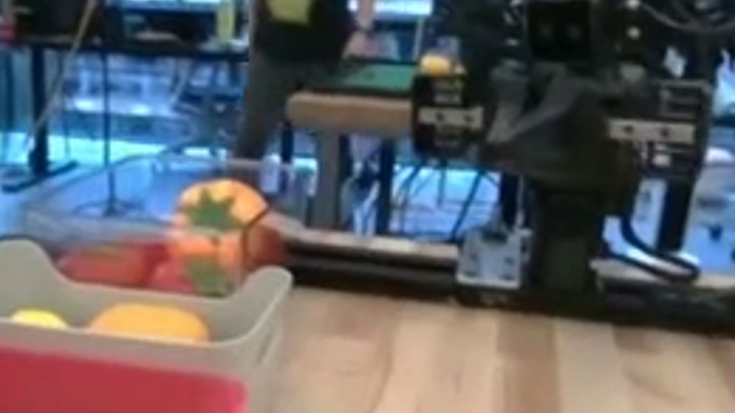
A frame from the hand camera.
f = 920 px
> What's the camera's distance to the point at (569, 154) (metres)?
Roughly 0.558 metres.
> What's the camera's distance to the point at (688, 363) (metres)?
Estimated at 0.675 metres.
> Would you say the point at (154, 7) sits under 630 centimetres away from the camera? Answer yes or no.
Yes.
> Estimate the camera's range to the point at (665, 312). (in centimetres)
Its depth is about 74.4 centimetres.
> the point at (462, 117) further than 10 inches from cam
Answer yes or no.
Yes.
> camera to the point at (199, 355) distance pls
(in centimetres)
41.9 centimetres or so.
